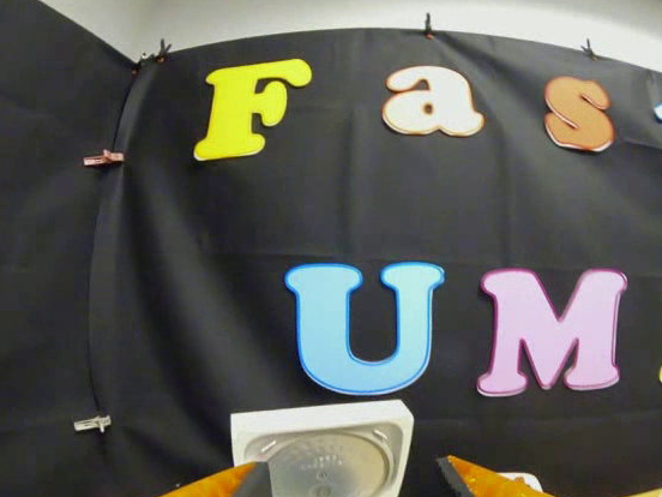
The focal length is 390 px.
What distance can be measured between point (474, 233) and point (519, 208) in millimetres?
128

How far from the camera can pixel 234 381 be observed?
2.504 ft

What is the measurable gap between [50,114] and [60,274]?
0.441 metres

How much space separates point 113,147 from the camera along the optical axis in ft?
2.991

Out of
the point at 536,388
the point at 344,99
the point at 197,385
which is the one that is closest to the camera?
the point at 536,388

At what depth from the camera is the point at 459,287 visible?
2.466 feet

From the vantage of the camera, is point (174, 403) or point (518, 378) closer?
point (518, 378)

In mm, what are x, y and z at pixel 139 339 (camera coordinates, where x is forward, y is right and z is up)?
(809, -460, -231)

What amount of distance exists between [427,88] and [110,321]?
3.271ft

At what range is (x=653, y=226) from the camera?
65.4 cm

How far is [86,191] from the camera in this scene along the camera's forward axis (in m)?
0.821

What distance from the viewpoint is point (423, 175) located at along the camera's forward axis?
2.654ft

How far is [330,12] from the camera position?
0.943 metres

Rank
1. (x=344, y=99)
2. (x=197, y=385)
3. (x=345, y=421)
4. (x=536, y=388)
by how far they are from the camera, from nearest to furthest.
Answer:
(x=345, y=421)
(x=536, y=388)
(x=197, y=385)
(x=344, y=99)

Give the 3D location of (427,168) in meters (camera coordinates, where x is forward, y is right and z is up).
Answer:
(0.811, 0.210, 0.204)

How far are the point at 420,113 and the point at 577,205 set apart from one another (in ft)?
1.417

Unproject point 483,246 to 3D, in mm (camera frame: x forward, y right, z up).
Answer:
(762, 321, 10)

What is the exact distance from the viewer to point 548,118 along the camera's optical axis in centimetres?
77.9

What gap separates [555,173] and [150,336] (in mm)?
1037

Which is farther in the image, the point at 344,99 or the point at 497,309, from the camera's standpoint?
the point at 344,99

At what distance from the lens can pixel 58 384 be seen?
64.6 centimetres

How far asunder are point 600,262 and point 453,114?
0.504 meters

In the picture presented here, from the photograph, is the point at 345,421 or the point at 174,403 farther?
the point at 174,403
